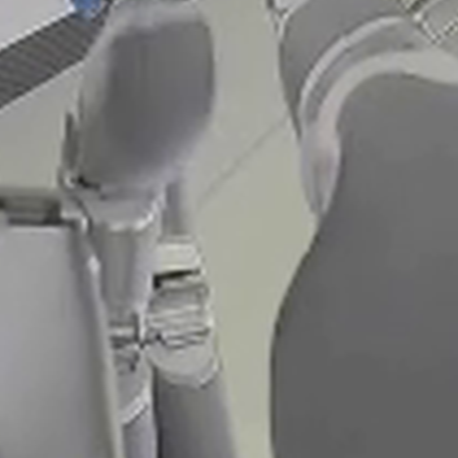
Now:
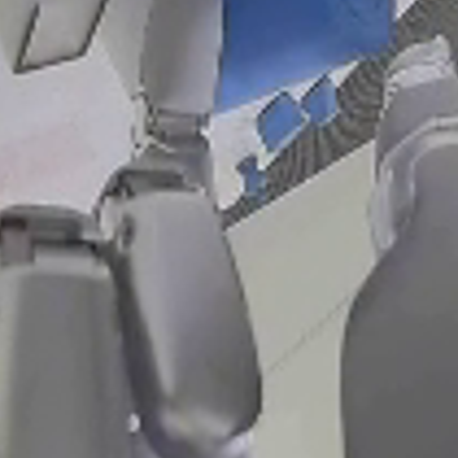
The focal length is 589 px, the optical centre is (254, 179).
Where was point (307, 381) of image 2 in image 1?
[246, 202]
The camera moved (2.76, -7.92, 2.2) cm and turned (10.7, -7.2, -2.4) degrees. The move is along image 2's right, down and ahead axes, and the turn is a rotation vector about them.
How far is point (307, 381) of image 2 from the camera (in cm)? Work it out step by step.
In image 1: (246, 202)
Lens distortion: too large to triangulate
Depth ~ 145.2 cm
